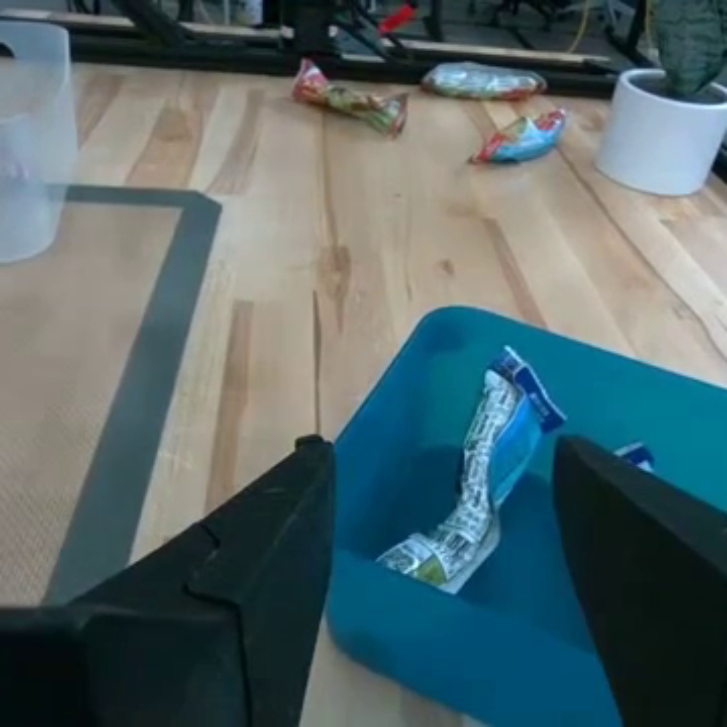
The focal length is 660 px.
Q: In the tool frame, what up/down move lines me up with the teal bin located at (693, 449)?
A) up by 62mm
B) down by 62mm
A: B
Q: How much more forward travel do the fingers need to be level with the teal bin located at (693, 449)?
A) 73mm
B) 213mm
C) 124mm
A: C
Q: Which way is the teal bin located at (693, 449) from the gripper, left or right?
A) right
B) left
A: A
